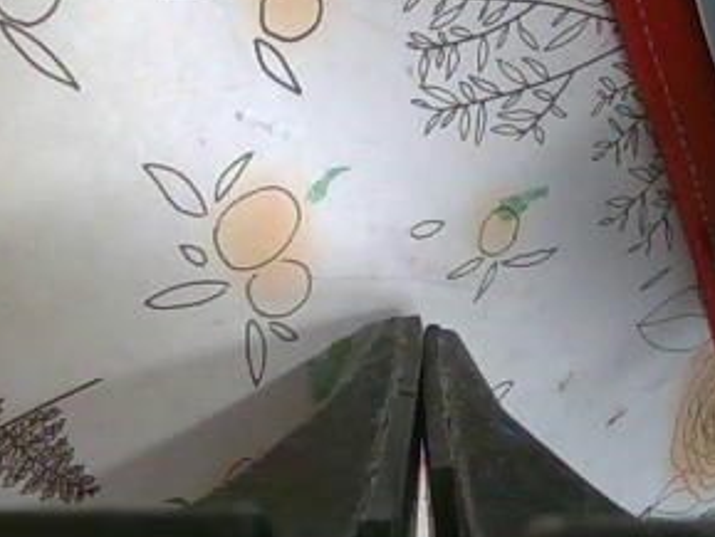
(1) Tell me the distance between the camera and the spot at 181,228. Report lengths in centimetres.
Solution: ~12.7 centimetres
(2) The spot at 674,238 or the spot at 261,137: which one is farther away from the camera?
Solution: the spot at 674,238
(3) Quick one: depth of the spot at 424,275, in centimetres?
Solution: ~15.0 centimetres
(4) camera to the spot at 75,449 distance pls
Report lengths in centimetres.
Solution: ~12.9 centimetres
